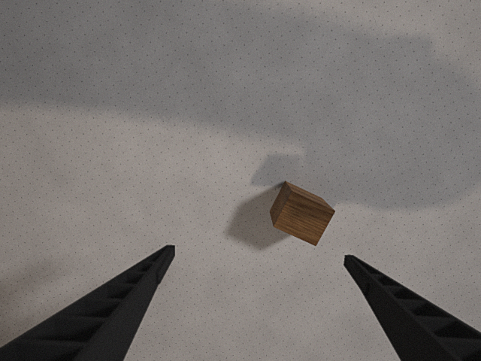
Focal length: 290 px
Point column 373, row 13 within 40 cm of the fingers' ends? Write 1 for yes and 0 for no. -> 1
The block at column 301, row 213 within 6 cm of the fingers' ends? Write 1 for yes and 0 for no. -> 0
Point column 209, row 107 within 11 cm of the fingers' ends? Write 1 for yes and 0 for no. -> 0
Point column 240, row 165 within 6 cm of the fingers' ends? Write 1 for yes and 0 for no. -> 0
